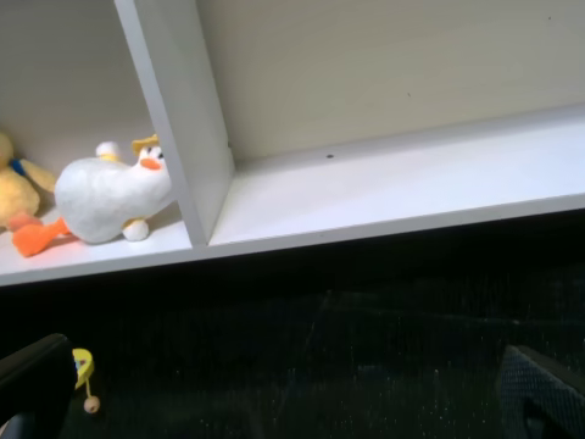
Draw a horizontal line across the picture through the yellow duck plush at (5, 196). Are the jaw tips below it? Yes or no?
yes
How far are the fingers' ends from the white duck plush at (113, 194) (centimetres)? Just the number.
28.1
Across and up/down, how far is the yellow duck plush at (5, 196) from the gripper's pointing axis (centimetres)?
left by 28.8, down by 10.3
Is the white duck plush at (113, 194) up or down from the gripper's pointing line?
down
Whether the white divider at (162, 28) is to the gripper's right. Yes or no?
no
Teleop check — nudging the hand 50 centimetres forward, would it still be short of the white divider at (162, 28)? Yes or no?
no
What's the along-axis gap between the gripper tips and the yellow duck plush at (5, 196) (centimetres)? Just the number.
31.8
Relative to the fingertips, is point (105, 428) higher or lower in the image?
lower
